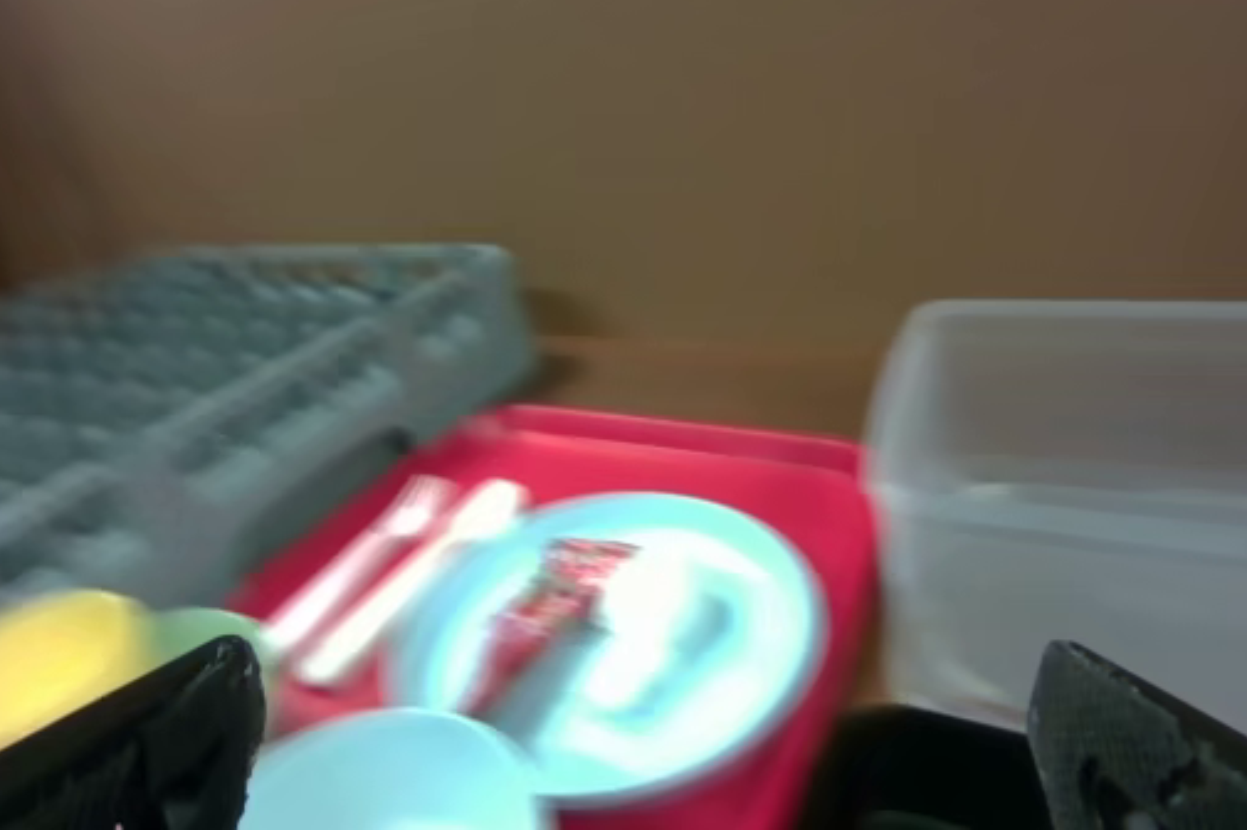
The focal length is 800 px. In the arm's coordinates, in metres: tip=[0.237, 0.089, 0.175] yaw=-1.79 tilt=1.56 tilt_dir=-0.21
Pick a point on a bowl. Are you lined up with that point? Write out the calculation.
Bowl: at (388, 769)
Where the gripper would land if lowered vertically: below the picture
Error right in the picture: about -0.115 m
Error up in the picture: about 0.126 m
Picture right, in the arm's axes = (cos(yaw), sin(yaw)) = (cos(-1.79), sin(-1.79)) = (-0.217, -0.976)
Picture up, in the arm's axes = (-sin(yaw), cos(yaw)) = (0.976, -0.217)
Move = error right * picture right + error up * picture up = -0.115 * (-0.217, -0.976) + 0.126 * (0.976, -0.217) = (0.148, 0.085) m
Target = tip + move = (0.237, 0.089) + (0.148, 0.085) = (0.385, 0.174) m
Length of the move = sqrt(0.148^2 + 0.085^2) = 0.171 m
Lined up (within 0.02 m)? 0.171 >= 0.02, so no
